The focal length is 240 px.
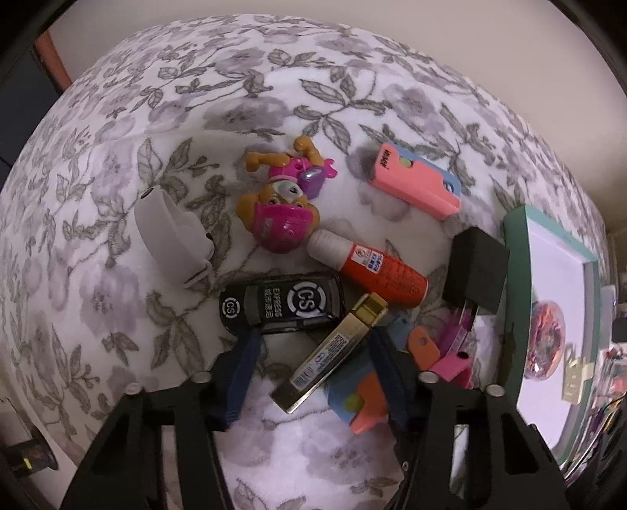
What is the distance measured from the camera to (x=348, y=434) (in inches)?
5.10

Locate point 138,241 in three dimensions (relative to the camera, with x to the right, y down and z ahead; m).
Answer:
(-0.128, -0.021, 0.143)

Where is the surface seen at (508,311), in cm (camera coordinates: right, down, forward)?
(16.5, 3.5, 15.1)

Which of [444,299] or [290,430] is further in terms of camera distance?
[444,299]

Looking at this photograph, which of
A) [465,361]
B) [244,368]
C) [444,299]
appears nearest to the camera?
[244,368]

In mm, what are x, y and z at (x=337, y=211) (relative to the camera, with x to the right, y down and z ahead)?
(17, -39, 159)

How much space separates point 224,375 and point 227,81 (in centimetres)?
26.4

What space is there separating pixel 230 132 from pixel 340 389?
0.644ft

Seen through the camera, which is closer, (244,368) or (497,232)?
(244,368)

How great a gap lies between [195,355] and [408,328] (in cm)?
13.1

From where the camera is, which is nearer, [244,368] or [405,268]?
[244,368]

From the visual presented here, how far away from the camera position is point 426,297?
0.15 m

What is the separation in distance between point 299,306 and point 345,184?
0.10m

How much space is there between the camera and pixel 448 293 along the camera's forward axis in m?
0.15

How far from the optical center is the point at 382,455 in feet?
0.42

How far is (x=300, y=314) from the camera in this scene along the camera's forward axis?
0.12m

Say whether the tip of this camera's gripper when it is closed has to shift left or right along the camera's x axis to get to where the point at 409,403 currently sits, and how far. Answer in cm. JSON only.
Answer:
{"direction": "right", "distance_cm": 3.3}

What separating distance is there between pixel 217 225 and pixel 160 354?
9.6 cm

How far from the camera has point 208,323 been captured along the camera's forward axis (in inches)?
5.42

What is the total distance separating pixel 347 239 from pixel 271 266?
0.05 m

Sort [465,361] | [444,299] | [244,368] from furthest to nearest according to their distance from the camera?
[444,299], [465,361], [244,368]

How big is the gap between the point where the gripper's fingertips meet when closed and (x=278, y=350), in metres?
0.03

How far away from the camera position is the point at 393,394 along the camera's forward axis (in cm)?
7.9

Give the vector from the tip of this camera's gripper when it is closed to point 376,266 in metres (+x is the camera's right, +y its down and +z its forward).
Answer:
(0.036, -0.036, 0.002)

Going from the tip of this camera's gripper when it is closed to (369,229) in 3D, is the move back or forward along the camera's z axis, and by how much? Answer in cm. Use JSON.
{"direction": "forward", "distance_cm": 2.8}

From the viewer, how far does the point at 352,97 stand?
18.6cm

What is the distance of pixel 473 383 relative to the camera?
0.465 ft
